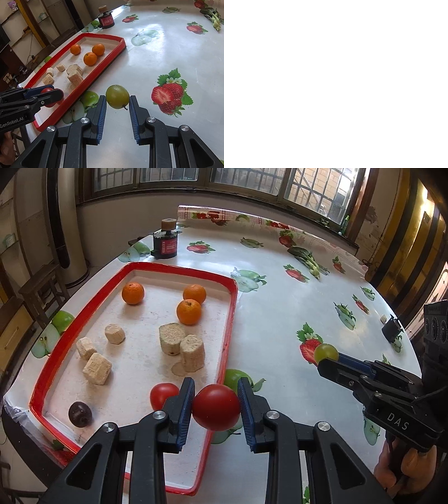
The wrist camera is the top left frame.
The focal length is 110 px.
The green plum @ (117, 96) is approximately 2.6 centimeters in width.
